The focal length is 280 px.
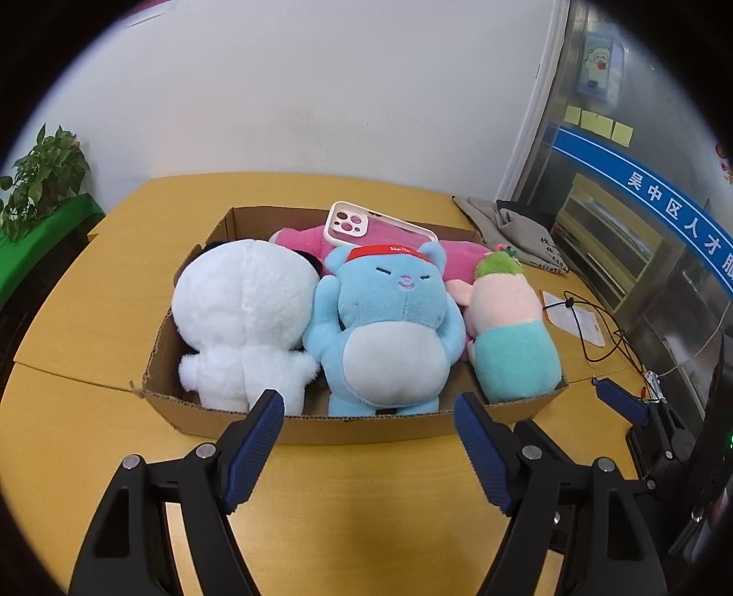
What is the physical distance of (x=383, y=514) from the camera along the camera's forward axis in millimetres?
204

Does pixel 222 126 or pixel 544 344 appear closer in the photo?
pixel 544 344

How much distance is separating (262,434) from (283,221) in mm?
401

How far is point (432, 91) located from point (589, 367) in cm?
83.1

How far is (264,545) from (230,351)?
0.169m

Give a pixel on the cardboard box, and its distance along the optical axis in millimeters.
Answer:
(321, 424), 202 millimeters

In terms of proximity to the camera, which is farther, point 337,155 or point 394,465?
point 337,155

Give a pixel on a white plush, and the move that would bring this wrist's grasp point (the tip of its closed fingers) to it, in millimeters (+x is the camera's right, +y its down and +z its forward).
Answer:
[245, 317], offset (-99, -34, 83)

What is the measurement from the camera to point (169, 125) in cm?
52.8

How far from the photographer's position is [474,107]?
0.670 m

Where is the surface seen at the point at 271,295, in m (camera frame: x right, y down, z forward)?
(-0.080, -0.017, 0.223)

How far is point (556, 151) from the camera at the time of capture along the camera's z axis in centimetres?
71.9

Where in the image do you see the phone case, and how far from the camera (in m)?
(378, 227), 0.362 m

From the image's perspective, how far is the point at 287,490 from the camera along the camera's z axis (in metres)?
0.204

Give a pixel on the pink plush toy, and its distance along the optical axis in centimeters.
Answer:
(461, 264), 34.8 centimeters

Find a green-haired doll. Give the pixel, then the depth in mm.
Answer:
(511, 330), 288 mm

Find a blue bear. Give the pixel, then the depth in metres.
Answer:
(387, 321), 0.238 metres

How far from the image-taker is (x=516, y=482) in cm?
6.2

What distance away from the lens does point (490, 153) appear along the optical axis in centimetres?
79.6

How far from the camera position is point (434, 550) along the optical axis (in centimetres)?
18.2

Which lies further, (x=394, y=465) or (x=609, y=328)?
(x=609, y=328)

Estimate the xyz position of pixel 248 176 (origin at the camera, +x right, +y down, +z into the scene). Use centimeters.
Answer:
(-35.1, -40.8, 69.4)

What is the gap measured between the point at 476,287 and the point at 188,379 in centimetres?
33.1
